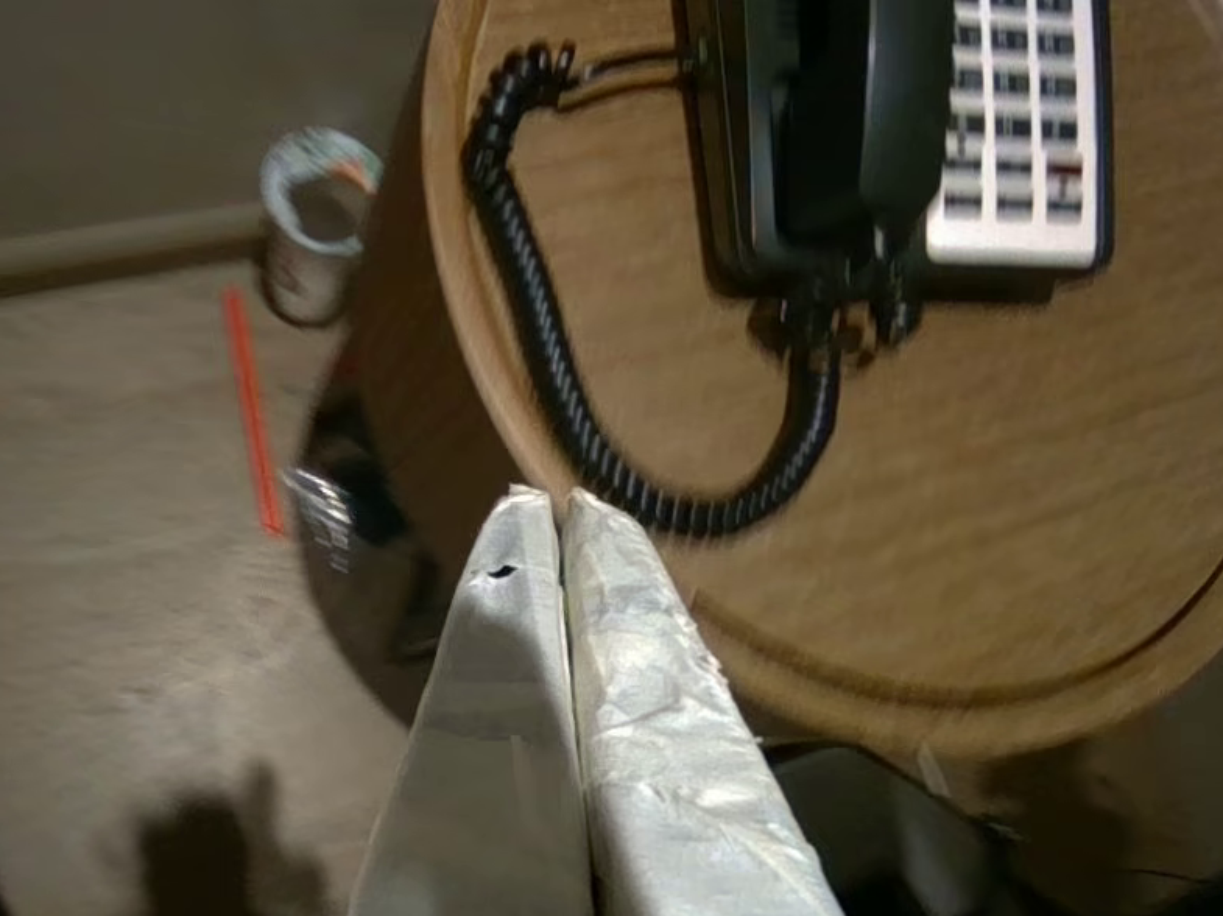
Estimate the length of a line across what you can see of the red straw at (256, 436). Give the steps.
Real span ≈ 22.7 cm
Edge pixels: (230, 287), (273, 534)
Span in the image = √((273 − 230)² + (534 − 287)²) = 251 px
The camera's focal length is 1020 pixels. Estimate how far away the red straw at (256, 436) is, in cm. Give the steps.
Distance = focal length × real span / span in the image = 1020 × 22.7 / 251 = 92.2 cm
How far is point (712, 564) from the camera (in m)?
0.349
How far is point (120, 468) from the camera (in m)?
0.877
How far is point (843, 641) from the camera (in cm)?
35.6
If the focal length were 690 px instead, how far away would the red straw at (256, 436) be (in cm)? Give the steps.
Distance = focal length × real span / span in the image = 690 × 22.7 / 251 = 62.4 cm
